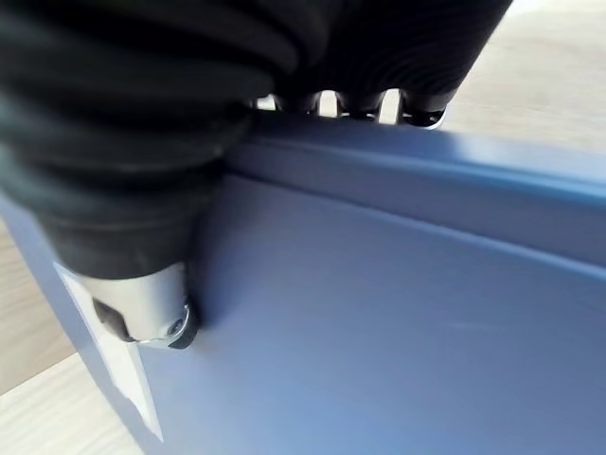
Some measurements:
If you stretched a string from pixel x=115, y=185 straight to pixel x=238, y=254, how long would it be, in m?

I get 0.035 metres.

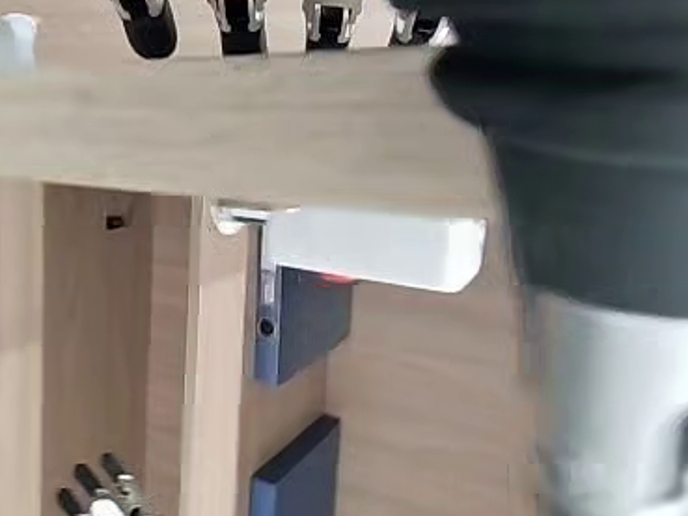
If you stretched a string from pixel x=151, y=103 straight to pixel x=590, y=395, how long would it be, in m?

I get 0.094 metres.

